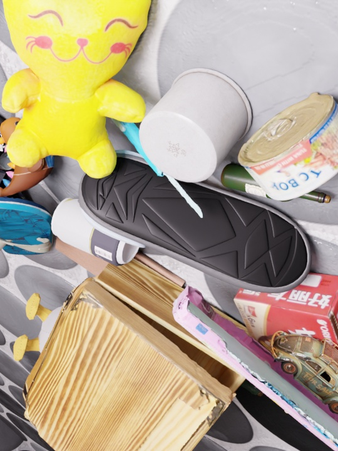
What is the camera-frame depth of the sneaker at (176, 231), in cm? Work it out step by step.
Edges: (82, 177), (310, 266)
True size parallel to the image plane ≈ 28.0 cm
Apparent size = √((310 - 82)² + (266 - 177)²) = 245 px
Focal length ≈ 570 px
Depth = focal length × true size / apparent size = 570 × 28.0 / 245 = 65.1 cm
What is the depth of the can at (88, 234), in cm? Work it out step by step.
Edges: (56, 207), (128, 262)
True size parallel to the image plane ≈ 12.4 cm
Apparent size = √((128 - 56)² + (262 - 207)²) = 91 px
Depth = focal length × true size / apparent size = 570 × 12.4 / 91 = 77.7 cm
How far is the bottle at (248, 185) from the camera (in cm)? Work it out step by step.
Edges: (223, 167), (328, 202)
True size parallel to the image plane ≈ 10.7 cm
Apparent size = √((328 - 223)² + (202 - 167)²) = 111 px
Depth = focal length × true size / apparent size = 570 × 10.7 / 111 = 54.9 cm
